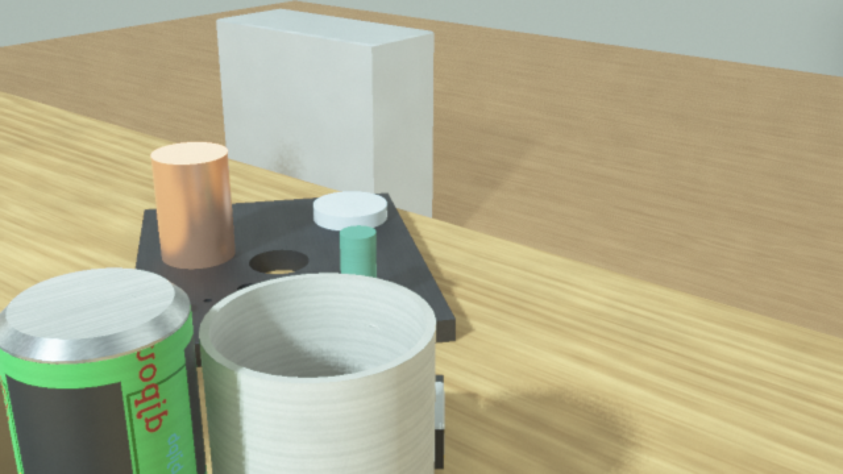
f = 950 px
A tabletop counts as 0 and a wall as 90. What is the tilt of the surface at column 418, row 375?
90°
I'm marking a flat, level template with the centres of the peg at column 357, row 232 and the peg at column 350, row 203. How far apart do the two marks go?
13.6 centimetres
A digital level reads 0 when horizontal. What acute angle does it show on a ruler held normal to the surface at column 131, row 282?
90°
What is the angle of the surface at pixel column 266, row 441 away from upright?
0°
